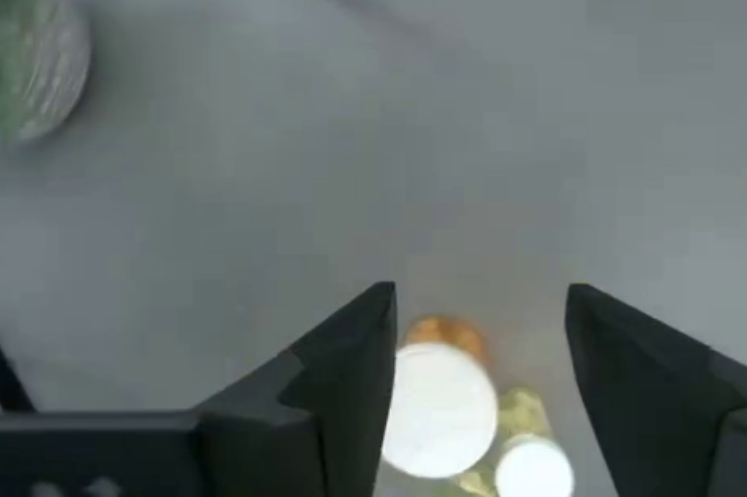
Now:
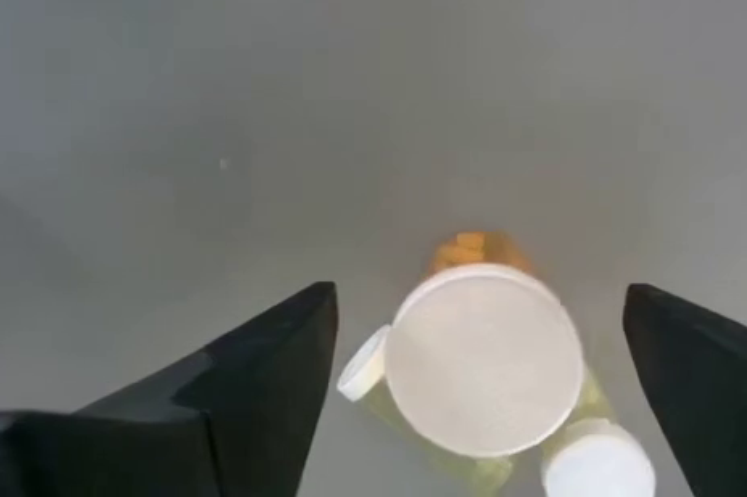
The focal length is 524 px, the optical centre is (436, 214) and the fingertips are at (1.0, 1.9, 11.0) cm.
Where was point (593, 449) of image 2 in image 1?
[524, 453]
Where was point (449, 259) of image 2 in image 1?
[412, 340]
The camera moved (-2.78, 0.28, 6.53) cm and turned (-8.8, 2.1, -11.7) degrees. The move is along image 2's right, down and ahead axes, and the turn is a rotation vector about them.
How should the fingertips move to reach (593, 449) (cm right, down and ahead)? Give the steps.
In image 1: (524, 453)
Lens distortion: small
With the camera's turn undone = (524, 453) rotated by (8.8, -2.1, 11.7) degrees = (461, 371)
Disparity in x = 461 - 593 = -132 px
Pixels from centre = 461 - 436 = 25 px
Depth = (focal length * move right - pixels from centre * move ahead) / disparity = (524 * (-2.78) - 25 * 6.53) / (-132) = (-1456.72 - 163.25) / (-132) = -1619.97 / (-132) = 12.3 cm
Right of the camera = (x - centre x) * depth / focal length = (593 - 436) * 12.3 / 524 = 3.7 cm
Down from the camera = (y - centre y) * depth / focal length = (449 - 214) * 12.3 / 524 = 5.5 cm
Offset = (right, down, depth) - fingertips = (3.7, 5.5, 12.3) - (1.0, 1.9, 11.0) = (2.7, 3.6, 1.3) cm
If I closed now, would that point be between the fingertips? no
